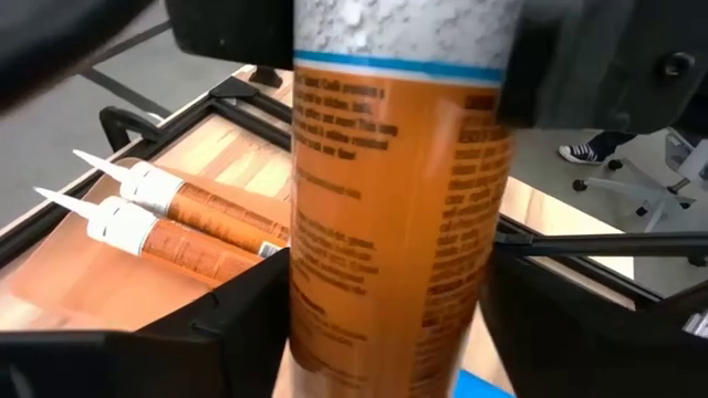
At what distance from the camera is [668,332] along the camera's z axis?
57mm

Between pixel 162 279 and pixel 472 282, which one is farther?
pixel 162 279

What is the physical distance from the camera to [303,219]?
0.250 feet

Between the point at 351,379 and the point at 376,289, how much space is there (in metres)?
0.026

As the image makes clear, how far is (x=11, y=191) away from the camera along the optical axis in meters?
1.378

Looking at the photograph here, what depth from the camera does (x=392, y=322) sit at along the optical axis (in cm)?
7.4

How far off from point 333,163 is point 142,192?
40.7 centimetres

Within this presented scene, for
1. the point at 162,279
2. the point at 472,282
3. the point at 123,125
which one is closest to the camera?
the point at 472,282

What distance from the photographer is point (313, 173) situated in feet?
0.230

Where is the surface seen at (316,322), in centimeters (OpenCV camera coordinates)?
(-0.9, 2.7, 8.0)

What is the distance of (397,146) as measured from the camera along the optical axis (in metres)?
0.061

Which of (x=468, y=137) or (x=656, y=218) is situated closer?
(x=468, y=137)

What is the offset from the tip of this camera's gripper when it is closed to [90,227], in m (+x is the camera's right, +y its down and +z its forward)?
(-0.280, 0.006, 0.250)

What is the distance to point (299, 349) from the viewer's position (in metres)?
0.088

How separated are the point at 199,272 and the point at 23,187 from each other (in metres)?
1.542

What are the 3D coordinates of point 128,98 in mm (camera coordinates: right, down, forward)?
(-1139, -517, 1773)

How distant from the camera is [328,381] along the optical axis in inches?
3.31

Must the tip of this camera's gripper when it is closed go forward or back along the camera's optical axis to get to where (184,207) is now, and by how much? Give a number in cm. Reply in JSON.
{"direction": "forward", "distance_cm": 29.2}

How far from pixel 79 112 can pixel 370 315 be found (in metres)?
2.115

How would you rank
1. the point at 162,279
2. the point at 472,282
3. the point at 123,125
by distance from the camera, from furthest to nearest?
the point at 123,125
the point at 162,279
the point at 472,282

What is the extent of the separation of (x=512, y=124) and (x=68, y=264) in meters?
0.513

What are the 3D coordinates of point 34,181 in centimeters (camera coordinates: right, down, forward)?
(-129.3, -8.2, 142.2)

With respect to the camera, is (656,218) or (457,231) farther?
(656,218)

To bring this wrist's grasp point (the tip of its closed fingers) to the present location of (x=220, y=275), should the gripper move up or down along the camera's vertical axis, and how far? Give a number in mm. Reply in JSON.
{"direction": "down", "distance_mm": 60}

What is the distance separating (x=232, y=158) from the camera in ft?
1.839

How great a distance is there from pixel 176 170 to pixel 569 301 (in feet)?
1.706

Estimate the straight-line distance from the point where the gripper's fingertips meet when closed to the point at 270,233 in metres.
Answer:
0.325
